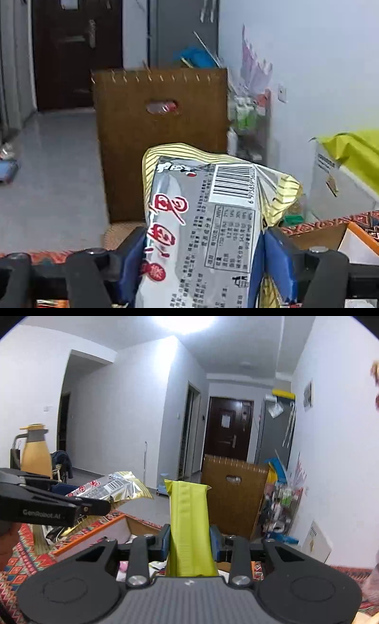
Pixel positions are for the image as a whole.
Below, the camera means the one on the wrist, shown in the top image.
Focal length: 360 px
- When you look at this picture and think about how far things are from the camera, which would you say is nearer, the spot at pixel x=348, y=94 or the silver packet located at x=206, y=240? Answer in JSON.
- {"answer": "silver packet located at x=206, y=240"}
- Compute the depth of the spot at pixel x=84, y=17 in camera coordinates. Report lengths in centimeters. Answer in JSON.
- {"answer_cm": 413.5}
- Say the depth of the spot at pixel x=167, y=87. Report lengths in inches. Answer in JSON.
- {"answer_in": 40.7}
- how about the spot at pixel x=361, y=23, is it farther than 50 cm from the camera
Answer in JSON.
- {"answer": true}
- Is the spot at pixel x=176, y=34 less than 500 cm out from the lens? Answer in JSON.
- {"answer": true}
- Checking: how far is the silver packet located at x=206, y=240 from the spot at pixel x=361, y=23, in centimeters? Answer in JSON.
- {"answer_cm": 120.5}
